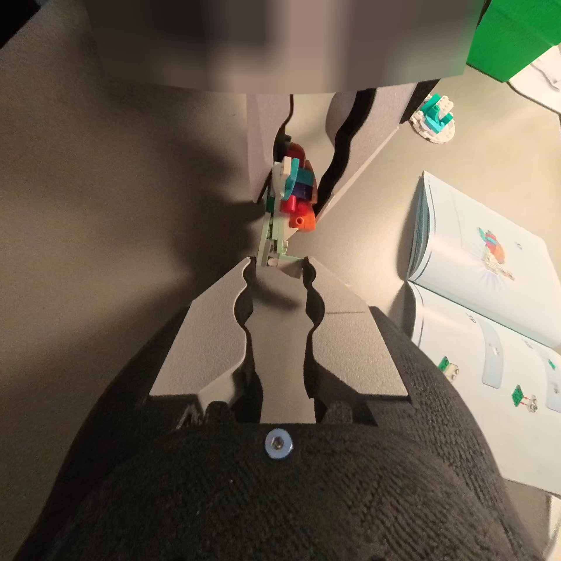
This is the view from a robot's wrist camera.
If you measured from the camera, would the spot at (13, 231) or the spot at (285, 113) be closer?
spot at (285, 113)
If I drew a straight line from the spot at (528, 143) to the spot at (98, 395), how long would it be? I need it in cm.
53.3
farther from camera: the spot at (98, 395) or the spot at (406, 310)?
spot at (406, 310)
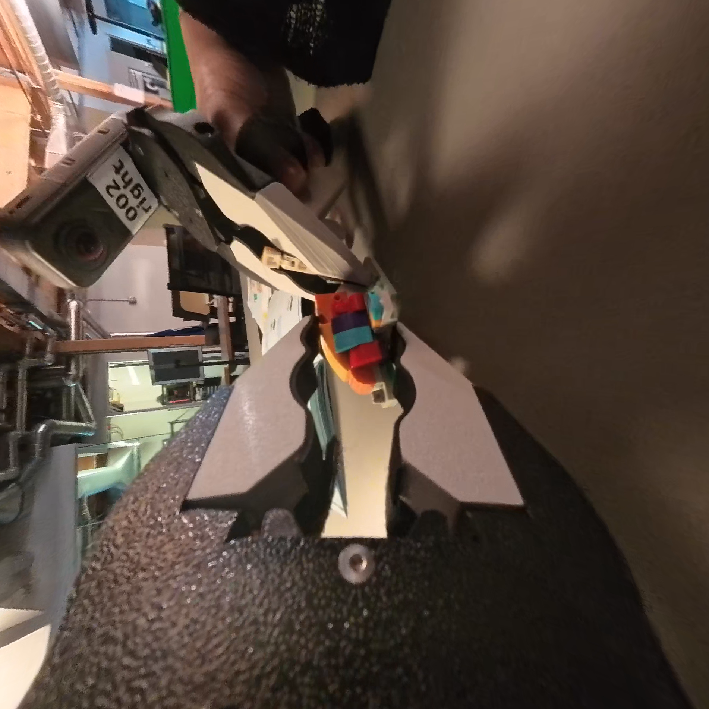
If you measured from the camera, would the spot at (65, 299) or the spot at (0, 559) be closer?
spot at (0, 559)
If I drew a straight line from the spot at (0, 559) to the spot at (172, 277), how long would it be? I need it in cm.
412.4
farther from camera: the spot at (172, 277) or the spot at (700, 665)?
spot at (172, 277)
